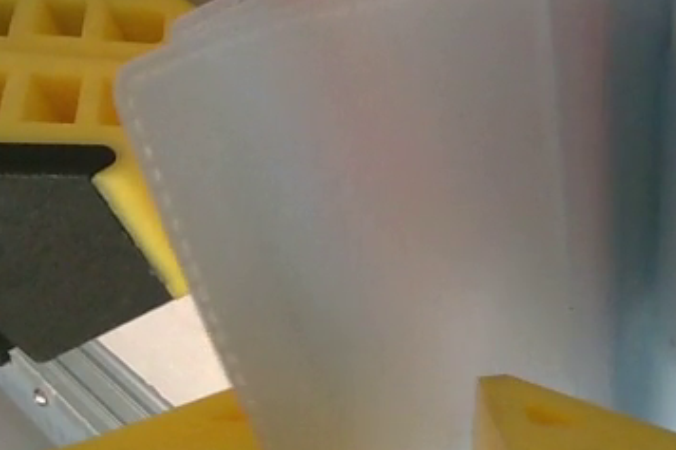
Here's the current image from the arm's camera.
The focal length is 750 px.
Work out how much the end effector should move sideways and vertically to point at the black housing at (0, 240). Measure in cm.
Relative to where the gripper currently aims, the black housing at (0, 240) lies 6.4 centimeters left and 0.4 centimeters up.
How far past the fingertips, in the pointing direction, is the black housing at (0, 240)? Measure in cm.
The remaining forward travel before the fingers are even with the black housing at (0, 240) is 3.1 centimeters.
